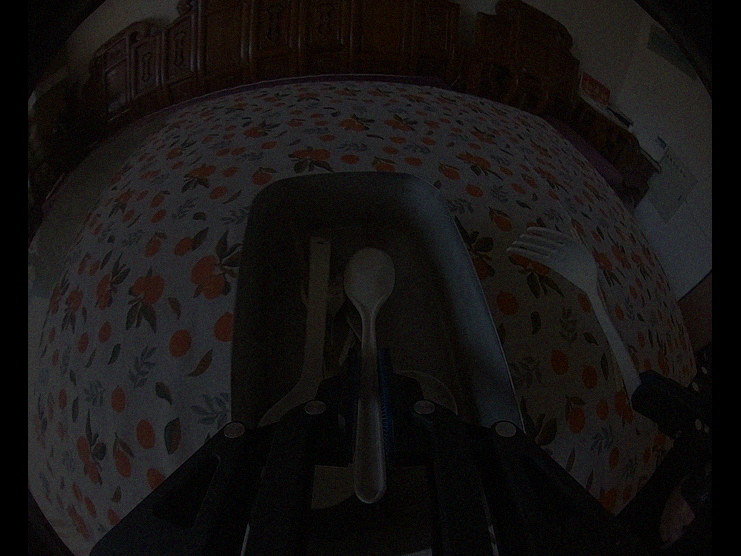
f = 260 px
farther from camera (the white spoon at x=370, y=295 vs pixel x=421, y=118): pixel x=421, y=118
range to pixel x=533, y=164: 32.2 cm
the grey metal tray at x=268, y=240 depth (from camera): 16.9 cm
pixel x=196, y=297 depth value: 16.7 cm
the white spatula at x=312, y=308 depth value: 13.9 cm
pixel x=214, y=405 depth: 13.1 cm
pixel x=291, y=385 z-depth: 14.4 cm
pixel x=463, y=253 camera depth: 13.7 cm
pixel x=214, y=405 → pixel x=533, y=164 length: 48.7 cm
